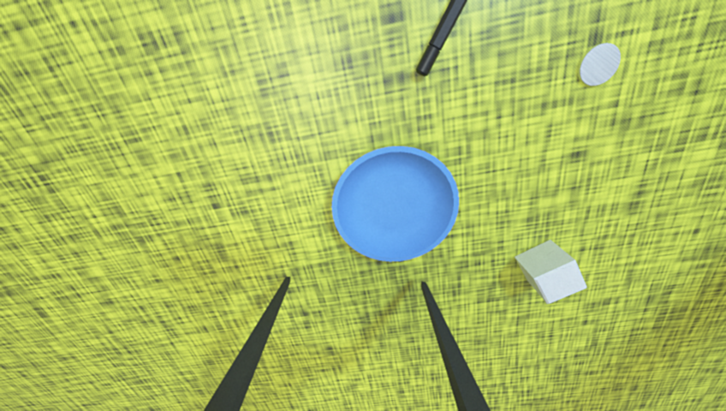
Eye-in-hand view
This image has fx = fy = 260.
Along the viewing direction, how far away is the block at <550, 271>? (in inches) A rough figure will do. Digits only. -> 6
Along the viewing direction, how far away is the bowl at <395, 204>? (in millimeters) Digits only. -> 165
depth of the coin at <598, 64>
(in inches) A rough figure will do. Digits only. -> 5
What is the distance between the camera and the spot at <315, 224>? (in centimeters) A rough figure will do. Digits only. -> 18
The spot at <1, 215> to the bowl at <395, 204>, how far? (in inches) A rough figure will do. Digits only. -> 11
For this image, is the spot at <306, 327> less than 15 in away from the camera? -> Yes.
